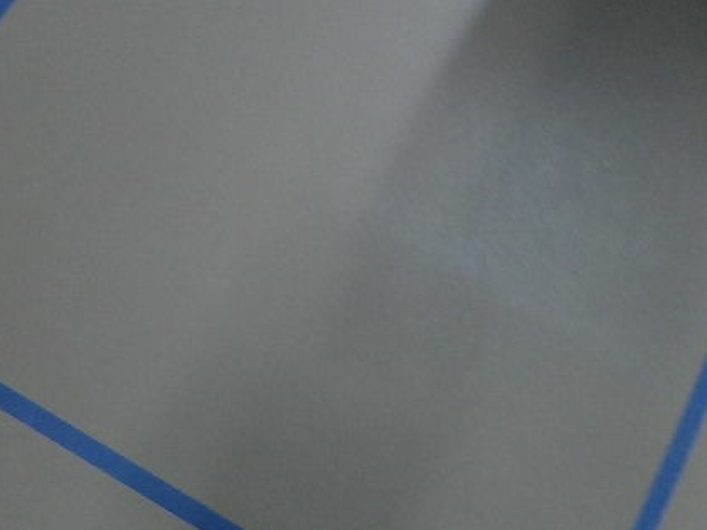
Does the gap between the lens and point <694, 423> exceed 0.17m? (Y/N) Y.
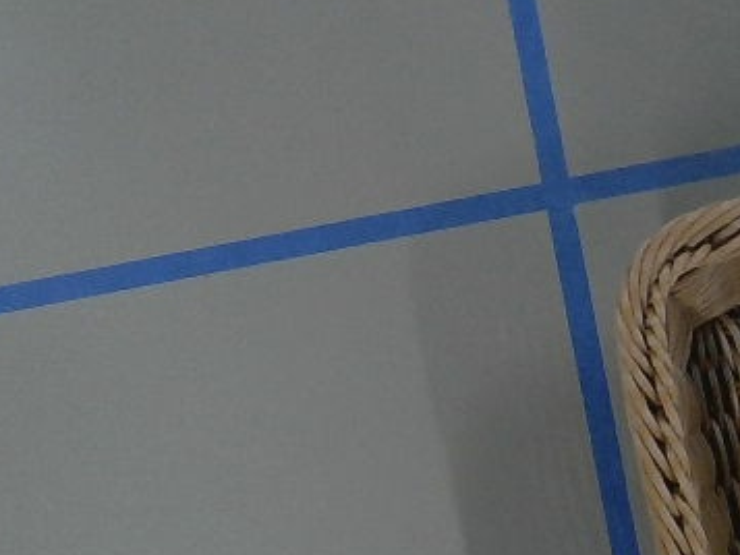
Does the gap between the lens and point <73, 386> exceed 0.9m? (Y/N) N.
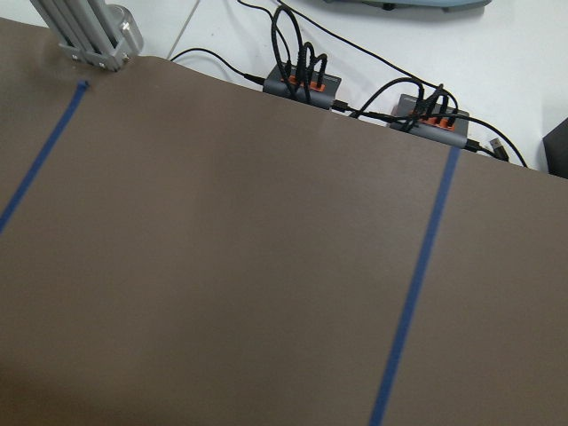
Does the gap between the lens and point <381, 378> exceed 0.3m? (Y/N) Y.
